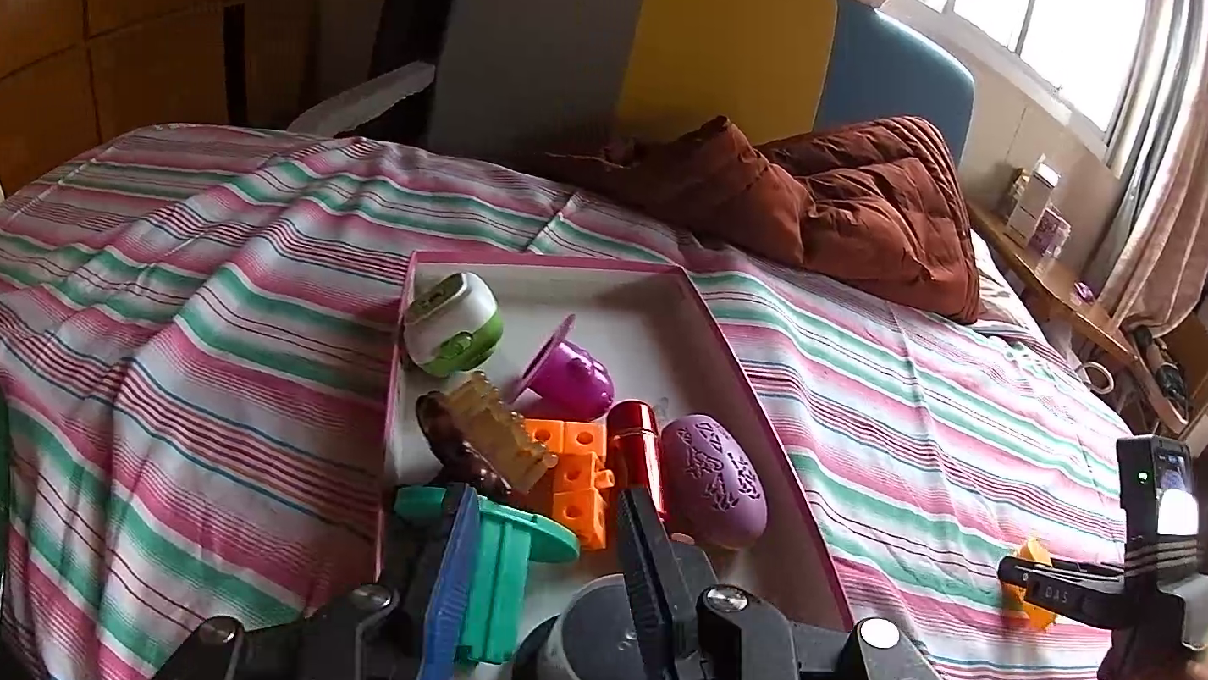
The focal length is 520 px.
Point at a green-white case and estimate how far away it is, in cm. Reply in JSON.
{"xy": [455, 321], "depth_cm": 24.8}
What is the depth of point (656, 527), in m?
0.099
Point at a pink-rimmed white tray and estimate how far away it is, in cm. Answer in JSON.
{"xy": [645, 332], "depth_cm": 33.8}
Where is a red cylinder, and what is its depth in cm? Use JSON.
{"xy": [633, 451], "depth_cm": 23.4}
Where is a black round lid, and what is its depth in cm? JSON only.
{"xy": [598, 667], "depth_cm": 12.5}
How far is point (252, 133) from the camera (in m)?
0.541
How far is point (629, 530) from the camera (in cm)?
10.2
